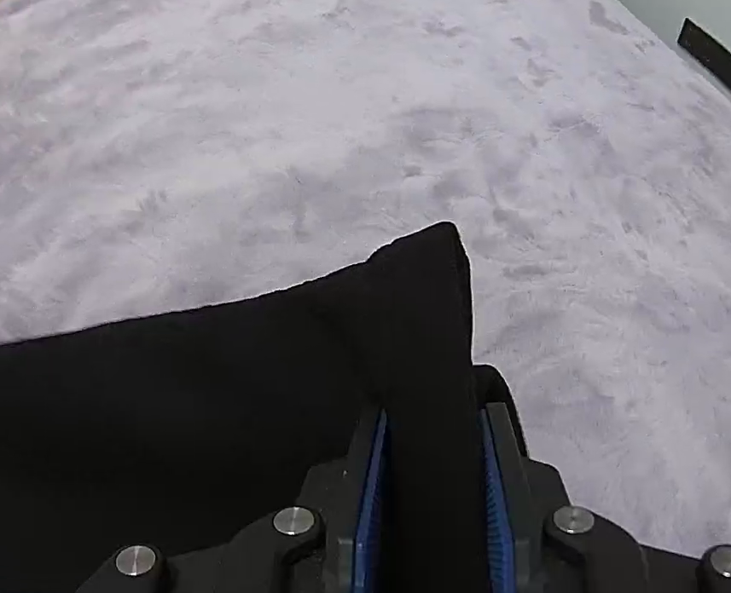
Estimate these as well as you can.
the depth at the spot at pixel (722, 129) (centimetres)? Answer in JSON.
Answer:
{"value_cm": 35.4}
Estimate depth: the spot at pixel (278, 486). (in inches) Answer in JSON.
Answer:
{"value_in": 6.5}
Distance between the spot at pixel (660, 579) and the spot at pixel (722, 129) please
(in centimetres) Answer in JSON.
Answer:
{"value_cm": 43.2}
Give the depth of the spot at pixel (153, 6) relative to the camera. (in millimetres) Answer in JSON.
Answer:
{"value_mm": 486}
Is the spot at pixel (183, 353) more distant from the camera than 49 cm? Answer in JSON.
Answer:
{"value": false}
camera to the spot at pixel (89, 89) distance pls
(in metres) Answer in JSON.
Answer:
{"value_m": 0.395}
